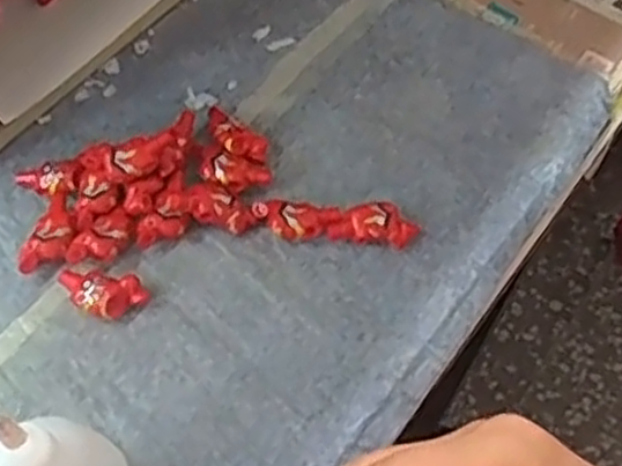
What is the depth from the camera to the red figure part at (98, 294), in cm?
35.0
